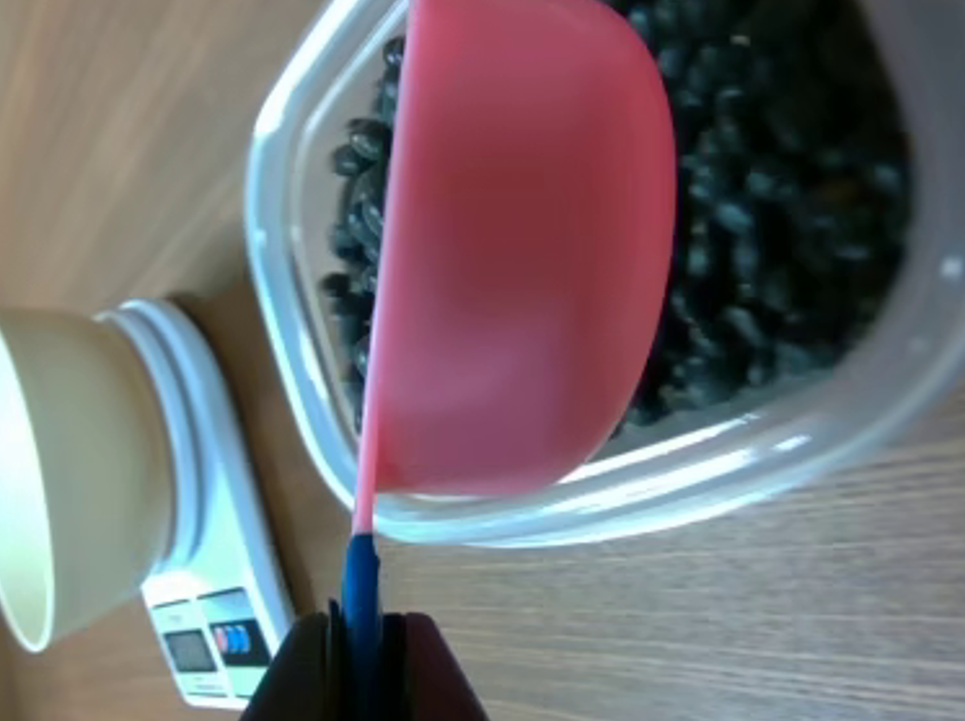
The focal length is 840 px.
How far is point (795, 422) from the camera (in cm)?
11.3
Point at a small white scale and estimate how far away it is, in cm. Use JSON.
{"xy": [213, 593], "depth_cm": 41.1}
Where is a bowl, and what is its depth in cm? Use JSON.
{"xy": [684, 469], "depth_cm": 12.9}
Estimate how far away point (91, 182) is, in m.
0.533
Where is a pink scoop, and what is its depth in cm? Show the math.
Location: (529, 215)
Opposite edges: (384, 247), (667, 278)
Apparent span = √((667 - 384)² + (278 - 247)²) = 285 px
Physical span ≈ 3.2 cm
Distance = focal length × physical span / apparent span = 840 × 3.2 / 285 = 9.4 cm
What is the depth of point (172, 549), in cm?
40.0
